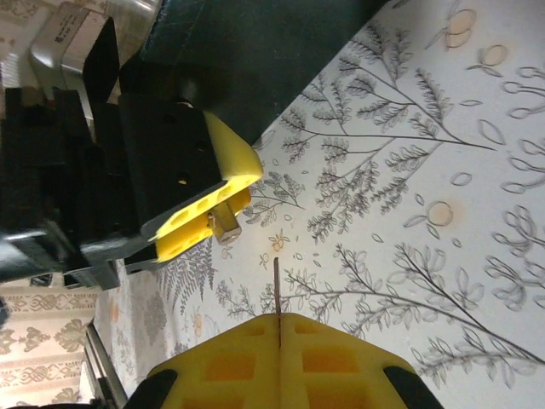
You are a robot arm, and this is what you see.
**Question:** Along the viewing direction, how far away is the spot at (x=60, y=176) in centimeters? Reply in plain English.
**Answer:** Somewhere near 11.0 centimetres.

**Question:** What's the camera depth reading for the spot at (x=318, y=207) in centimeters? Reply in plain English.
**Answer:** The depth is 16.9 centimetres.

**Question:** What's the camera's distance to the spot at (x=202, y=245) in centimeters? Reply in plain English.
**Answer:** Its depth is about 27.6 centimetres.

